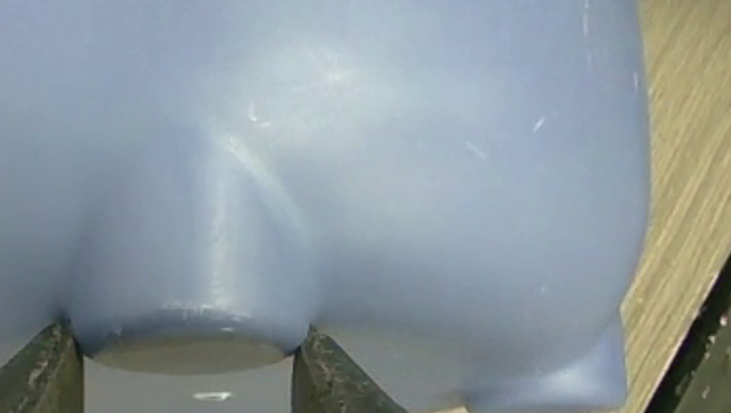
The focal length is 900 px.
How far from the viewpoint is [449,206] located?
13.9 centimetres

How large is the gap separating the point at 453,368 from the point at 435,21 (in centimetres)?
6.7

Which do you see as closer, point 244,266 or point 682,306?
point 244,266

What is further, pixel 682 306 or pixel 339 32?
pixel 682 306

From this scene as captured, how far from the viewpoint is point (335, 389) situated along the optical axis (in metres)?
0.112

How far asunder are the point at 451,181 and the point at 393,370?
0.142ft

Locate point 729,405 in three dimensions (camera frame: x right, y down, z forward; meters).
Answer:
(0.156, 0.088, 0.423)

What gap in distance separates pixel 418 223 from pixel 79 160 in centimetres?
5.0

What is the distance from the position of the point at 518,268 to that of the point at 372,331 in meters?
0.025

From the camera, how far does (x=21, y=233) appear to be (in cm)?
12.5

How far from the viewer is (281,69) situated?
128 mm

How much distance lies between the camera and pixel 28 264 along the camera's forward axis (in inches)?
4.97

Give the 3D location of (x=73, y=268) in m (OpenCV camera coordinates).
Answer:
(-0.042, 0.009, 0.125)

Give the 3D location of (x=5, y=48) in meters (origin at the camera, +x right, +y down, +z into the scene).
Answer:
(-0.052, -0.023, 0.123)

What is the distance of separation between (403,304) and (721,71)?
0.353 meters

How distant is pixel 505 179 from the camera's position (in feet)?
0.473

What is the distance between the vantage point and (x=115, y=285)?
0.120 meters

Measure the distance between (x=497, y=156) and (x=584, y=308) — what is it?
1.49 inches

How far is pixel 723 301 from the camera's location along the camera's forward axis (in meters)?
0.433

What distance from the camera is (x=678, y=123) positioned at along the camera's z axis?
440mm
